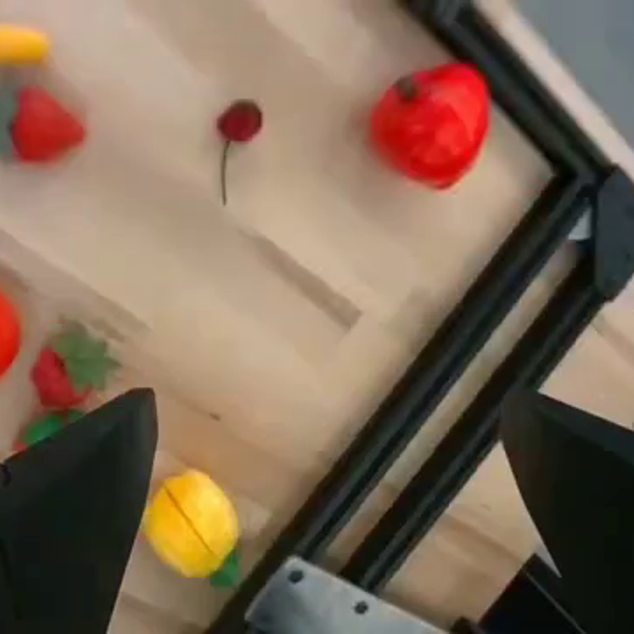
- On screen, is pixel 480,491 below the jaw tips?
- Yes.
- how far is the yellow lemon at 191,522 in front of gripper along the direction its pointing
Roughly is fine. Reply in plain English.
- The remaining forward travel before the fingers are even with the yellow lemon at 191,522 is 14 centimetres.
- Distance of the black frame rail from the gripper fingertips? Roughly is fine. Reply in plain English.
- The straight-line distance between the gripper tips and the black frame rail is 30 centimetres.
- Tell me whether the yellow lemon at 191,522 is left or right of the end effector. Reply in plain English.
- To grasp the yellow lemon at 191,522, the jaws have to slide left.
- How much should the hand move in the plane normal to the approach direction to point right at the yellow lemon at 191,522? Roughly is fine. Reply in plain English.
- Aligning the claw with the yellow lemon at 191,522 in the gripper's frame takes 6 centimetres left and 15 centimetres down.
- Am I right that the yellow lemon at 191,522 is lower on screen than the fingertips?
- Yes.
